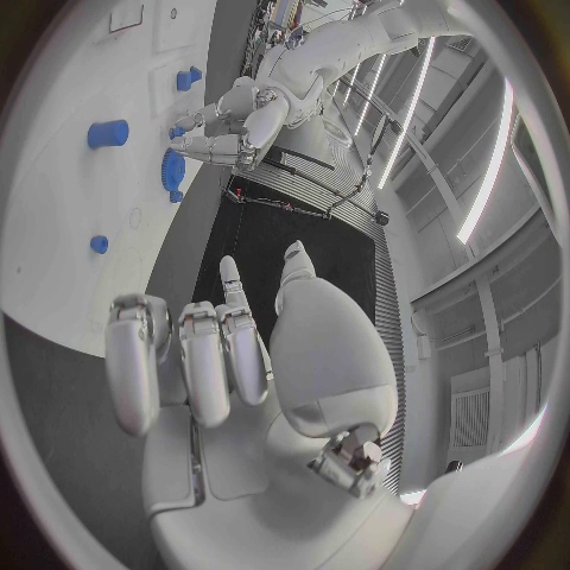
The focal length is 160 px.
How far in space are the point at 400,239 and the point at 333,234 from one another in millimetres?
1388

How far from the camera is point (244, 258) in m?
0.870

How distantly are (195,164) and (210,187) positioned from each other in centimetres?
19.7

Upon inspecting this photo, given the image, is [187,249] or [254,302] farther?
[254,302]

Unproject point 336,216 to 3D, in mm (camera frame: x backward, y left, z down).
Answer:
(-1145, -443, -413)

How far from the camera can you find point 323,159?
1.986 ft

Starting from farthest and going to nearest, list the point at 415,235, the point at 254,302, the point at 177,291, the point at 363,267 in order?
the point at 415,235 > the point at 363,267 > the point at 254,302 > the point at 177,291

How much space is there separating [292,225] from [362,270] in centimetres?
57.8

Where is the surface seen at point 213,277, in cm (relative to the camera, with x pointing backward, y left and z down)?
(-83.5, 36.1, -2.8)

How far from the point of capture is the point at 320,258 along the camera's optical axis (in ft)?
3.267

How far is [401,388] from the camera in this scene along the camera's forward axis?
100.2 centimetres

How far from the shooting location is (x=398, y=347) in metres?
1.078

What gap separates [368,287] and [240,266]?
89.3 centimetres

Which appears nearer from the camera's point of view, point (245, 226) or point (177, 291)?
point (177, 291)

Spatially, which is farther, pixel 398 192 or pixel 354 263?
pixel 398 192

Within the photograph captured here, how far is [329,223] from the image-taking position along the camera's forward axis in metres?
1.093

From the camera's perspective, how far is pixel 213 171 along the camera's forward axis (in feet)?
1.519

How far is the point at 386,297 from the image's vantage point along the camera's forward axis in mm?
1151

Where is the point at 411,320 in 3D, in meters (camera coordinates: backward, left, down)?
(-1.381, -1.454, 0.321)

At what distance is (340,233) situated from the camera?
110.2 centimetres

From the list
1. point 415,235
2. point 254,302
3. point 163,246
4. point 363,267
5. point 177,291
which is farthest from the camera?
point 415,235

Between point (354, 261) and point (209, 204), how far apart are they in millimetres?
972

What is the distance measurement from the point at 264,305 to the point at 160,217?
2.142 feet
